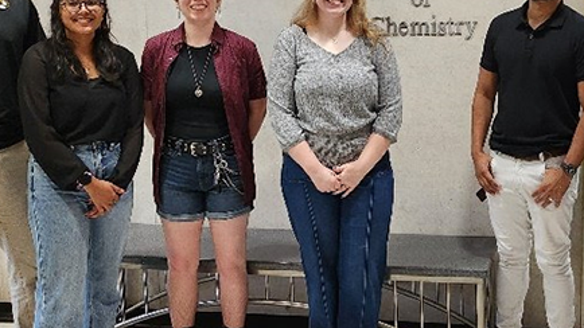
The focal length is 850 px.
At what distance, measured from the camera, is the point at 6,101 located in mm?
3062

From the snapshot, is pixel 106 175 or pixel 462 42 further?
pixel 462 42

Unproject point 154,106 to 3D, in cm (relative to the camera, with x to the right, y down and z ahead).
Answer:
(-51, -21, 323)

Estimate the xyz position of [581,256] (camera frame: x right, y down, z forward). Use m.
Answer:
(1.26, 0.40, 3.61)

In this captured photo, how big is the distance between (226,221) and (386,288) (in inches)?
35.9

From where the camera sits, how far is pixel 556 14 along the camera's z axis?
305 centimetres

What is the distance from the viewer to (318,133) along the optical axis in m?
3.10

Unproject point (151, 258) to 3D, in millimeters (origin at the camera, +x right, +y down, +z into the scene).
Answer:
(-574, 390, 3586)

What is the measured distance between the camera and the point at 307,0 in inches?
124

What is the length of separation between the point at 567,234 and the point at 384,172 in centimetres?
75

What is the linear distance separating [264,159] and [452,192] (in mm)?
869

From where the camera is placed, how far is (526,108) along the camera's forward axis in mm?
3070

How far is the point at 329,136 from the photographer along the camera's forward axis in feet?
10.1

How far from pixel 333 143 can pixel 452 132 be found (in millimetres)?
796

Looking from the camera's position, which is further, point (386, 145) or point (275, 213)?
point (275, 213)

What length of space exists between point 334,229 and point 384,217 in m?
0.19

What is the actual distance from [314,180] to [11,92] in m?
1.10

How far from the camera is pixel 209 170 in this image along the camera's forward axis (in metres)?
3.20

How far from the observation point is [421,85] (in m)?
3.68

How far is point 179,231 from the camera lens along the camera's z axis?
3.29 m

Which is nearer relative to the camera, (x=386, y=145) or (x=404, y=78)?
(x=386, y=145)
